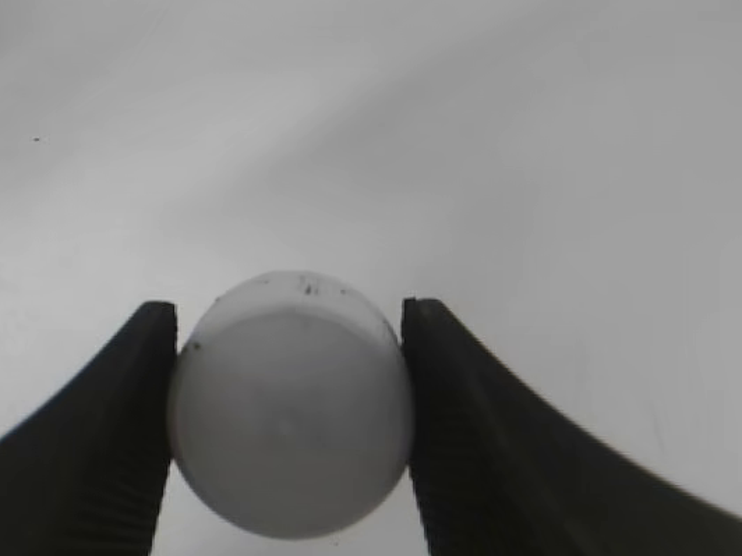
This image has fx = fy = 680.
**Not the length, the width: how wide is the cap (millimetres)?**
38

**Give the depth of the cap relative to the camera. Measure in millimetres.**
106

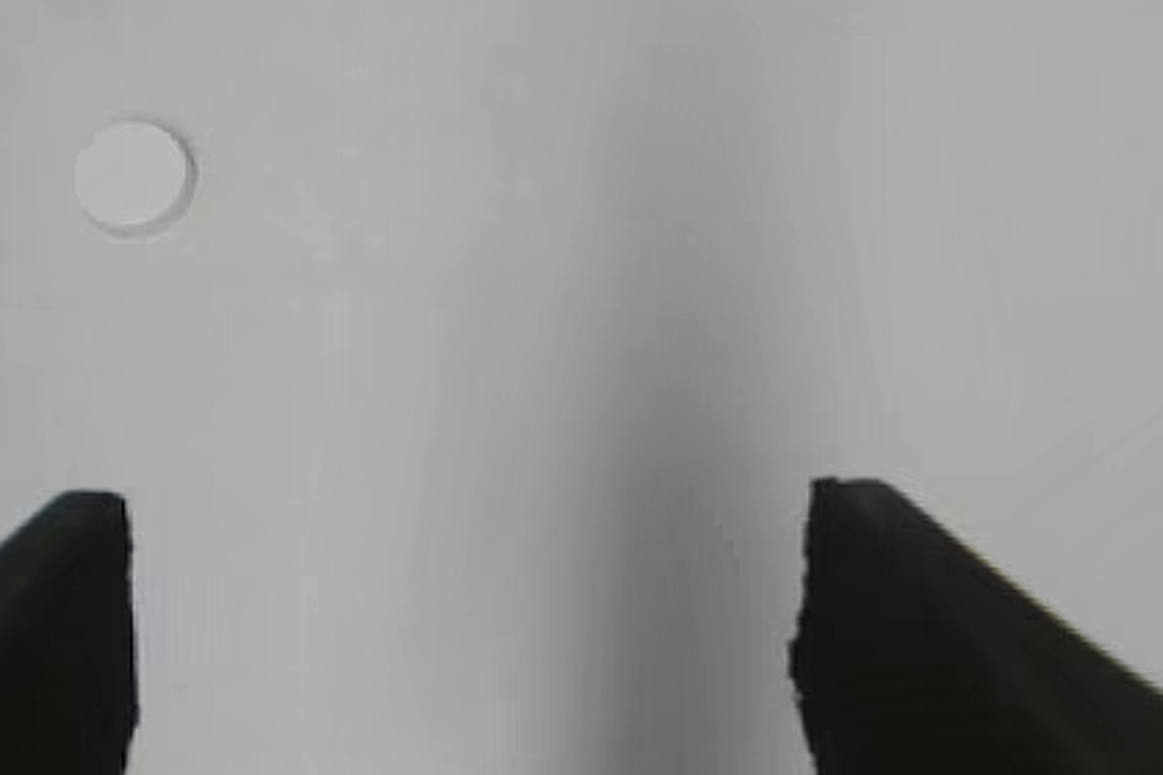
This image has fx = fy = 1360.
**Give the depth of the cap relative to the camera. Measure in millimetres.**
473

